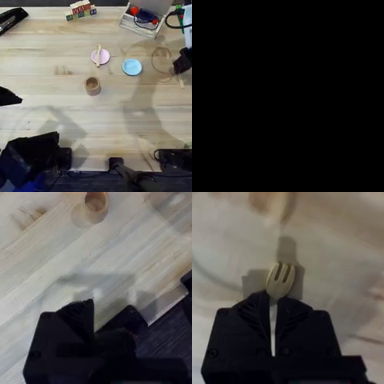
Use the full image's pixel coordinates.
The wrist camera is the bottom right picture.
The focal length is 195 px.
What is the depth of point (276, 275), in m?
0.20
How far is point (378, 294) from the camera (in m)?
0.21
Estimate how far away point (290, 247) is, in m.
0.18
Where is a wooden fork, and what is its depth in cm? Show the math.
Position in the image: (279, 280)
Endpoints: (267, 277), (292, 284)
Apparent size = √((292 - 267)² + (284 - 277)²) = 26 px
Actual size ≈ 2.7 cm
Depth = focal length · actual size / apparent size = 195 · 2.7 / 26 = 20.2 cm
